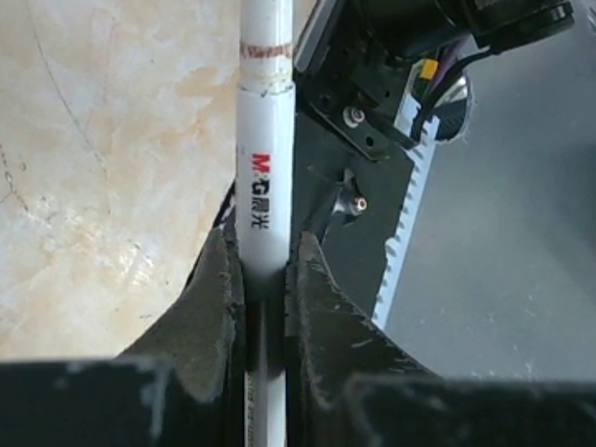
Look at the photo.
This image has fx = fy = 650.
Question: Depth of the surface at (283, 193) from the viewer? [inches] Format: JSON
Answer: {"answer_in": 4.4}

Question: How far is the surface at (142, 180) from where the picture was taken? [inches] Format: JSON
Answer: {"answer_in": 11.8}

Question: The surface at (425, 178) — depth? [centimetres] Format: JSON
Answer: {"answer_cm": 44.0}

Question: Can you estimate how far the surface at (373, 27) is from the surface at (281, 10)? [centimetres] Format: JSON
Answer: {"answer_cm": 32.1}

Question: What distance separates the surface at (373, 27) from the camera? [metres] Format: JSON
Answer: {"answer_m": 0.398}

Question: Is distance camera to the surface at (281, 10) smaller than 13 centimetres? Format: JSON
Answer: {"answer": true}

